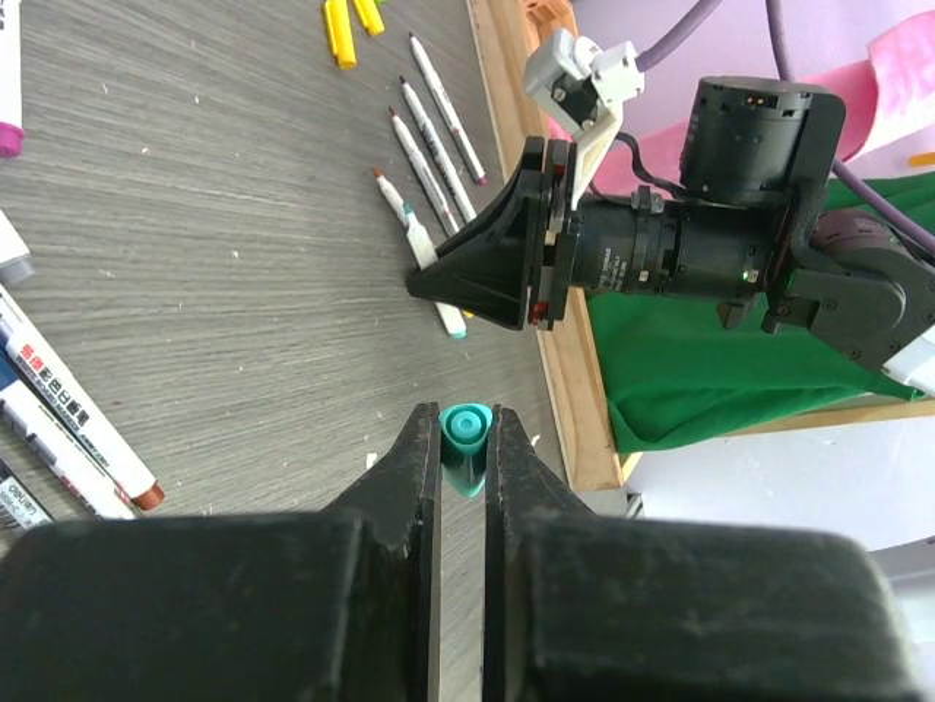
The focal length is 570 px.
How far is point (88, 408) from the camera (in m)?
0.18
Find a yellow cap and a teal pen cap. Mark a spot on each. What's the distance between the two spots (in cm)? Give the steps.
Yellow cap: pixel (336, 35), depth ≈ 34.8 cm
Teal pen cap: pixel (465, 423), depth ≈ 12.7 cm
Offset in the image plane ≈ 22.5 cm
Depth offset = 34.8 - 12.7 = 22.1 cm
Straight-line distance = √(offset in the image plane² + depth offset²) = √(22.5² + 22.1²) = 31.5 cm
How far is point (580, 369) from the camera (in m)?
0.56
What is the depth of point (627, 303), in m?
0.61
